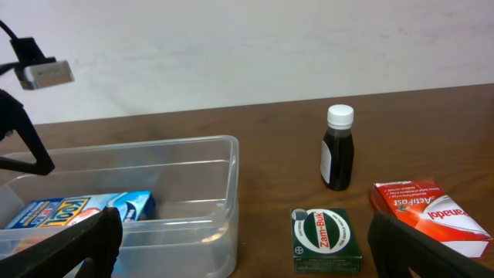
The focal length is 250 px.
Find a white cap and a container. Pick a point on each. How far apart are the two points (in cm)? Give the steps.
White cap: at (340, 117), depth: about 28.7 cm
Container: at (193, 154), depth: about 30.8 cm
Gap across the image: about 17.9 cm
Depth gap = 30.8 - 28.7 = 2.1 cm
Straight-line distance = sqrt(gap across the image^2 + depth gap^2) = sqrt(17.9^2 + 2.1^2) = 18.0 cm
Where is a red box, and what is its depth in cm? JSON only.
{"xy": [421, 212], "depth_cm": 25.3}
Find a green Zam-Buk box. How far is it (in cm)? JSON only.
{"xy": [326, 239], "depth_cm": 24.8}
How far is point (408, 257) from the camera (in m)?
0.074
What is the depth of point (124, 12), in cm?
50.5
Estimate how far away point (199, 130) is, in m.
0.527
